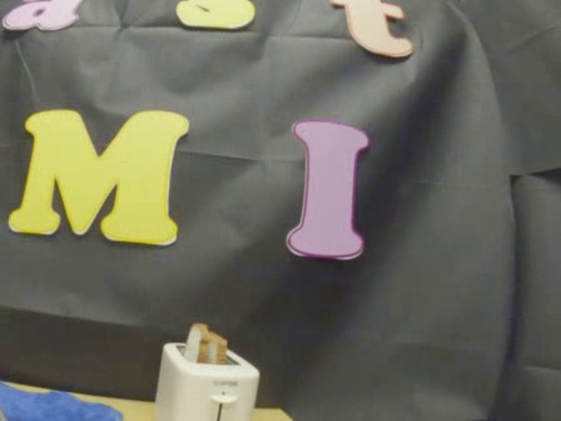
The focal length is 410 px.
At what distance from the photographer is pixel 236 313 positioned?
72.9 centimetres

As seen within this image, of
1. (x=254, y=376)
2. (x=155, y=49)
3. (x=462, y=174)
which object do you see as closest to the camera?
(x=254, y=376)

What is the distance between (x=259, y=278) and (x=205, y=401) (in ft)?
0.991

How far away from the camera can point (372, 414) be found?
0.684 meters

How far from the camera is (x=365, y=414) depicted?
2.254 ft

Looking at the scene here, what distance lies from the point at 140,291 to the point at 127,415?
26.9cm

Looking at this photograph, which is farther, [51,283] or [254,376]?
[51,283]

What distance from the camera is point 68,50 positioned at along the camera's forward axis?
32.50 inches

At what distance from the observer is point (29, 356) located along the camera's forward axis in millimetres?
642

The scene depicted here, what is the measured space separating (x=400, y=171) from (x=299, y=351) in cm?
44.6

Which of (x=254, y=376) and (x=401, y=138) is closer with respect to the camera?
(x=254, y=376)

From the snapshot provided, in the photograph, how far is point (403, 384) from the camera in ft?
2.262

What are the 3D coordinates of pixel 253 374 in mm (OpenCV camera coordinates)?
(-29, 254, 517)

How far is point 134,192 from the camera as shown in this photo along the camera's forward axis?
0.752m

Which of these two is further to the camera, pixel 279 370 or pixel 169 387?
pixel 279 370

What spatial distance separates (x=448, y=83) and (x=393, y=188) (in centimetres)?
34.7

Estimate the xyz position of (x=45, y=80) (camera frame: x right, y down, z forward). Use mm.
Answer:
(-515, -378, 796)

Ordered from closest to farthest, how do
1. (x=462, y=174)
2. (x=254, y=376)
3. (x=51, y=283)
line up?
(x=254, y=376) → (x=51, y=283) → (x=462, y=174)

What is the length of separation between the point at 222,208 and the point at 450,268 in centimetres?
46.0

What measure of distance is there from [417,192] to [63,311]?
744mm

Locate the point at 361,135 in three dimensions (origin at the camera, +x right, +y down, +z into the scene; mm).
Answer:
(164, -167, 776)

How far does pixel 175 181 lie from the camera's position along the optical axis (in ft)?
2.529

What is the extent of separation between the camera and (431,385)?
26.56 inches
